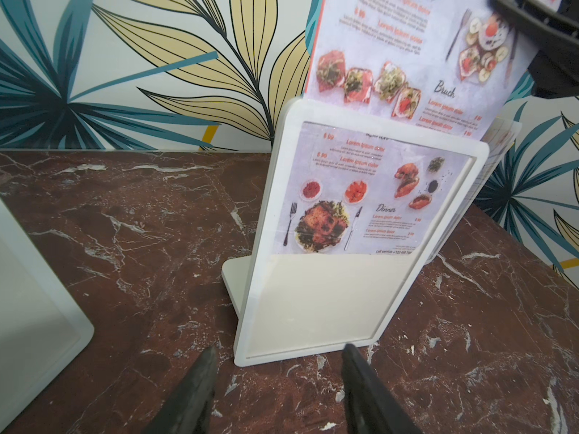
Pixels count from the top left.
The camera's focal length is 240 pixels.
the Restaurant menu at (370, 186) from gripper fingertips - 4.7 inches.
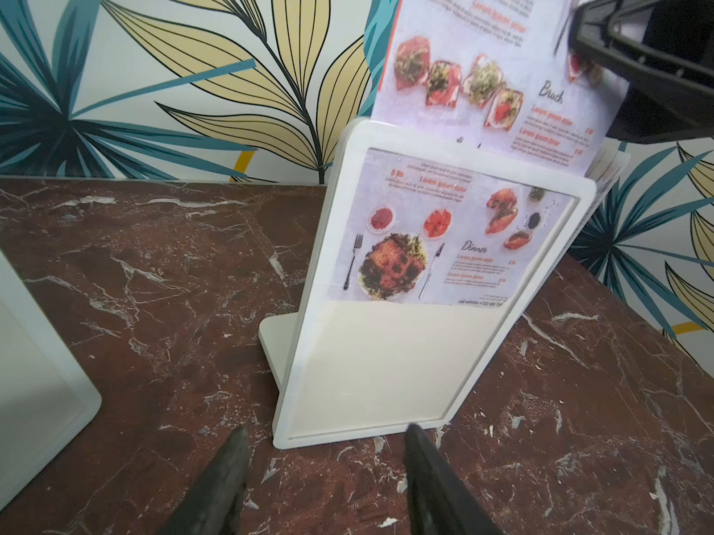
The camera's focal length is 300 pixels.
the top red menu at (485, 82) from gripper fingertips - 6.1 inches.
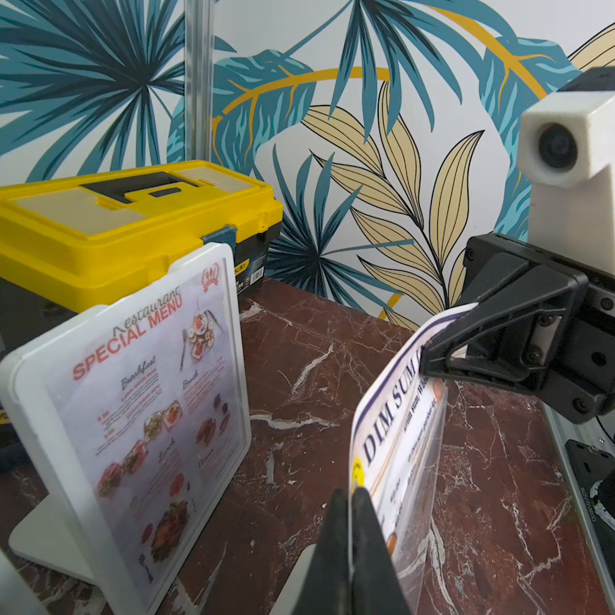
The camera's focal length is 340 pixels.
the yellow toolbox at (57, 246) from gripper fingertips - 12.8 inches.
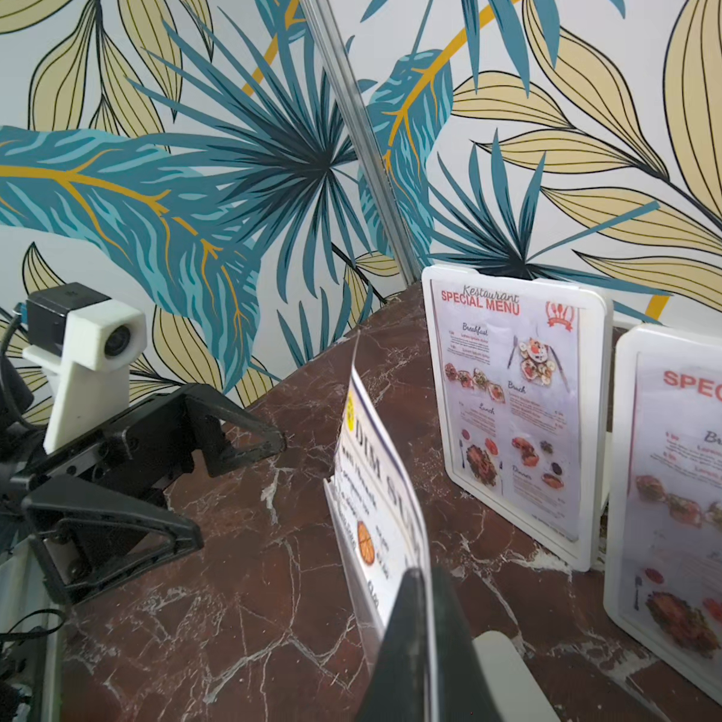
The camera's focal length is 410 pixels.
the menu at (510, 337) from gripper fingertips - 9.0 inches.
